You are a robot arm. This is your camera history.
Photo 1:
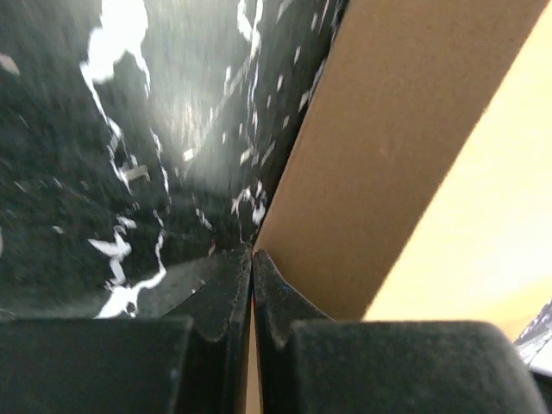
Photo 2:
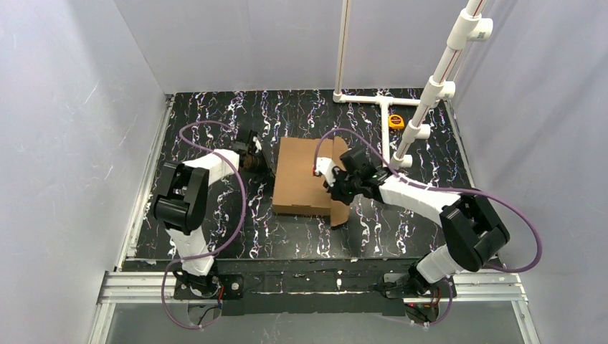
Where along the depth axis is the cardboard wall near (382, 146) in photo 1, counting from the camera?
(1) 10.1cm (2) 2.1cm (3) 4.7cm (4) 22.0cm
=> 1
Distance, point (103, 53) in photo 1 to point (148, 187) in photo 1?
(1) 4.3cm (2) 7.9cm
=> 1
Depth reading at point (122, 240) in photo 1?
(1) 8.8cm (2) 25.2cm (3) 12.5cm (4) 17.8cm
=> 3
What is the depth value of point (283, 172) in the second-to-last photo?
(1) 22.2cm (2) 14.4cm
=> 2
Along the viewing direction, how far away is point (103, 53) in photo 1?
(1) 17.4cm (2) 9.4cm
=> 2
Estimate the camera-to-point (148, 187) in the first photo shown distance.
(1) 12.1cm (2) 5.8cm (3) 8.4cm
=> 1
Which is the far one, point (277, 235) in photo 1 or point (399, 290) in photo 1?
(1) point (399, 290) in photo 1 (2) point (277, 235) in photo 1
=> 2
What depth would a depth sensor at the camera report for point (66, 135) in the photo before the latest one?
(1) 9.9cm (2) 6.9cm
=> 1
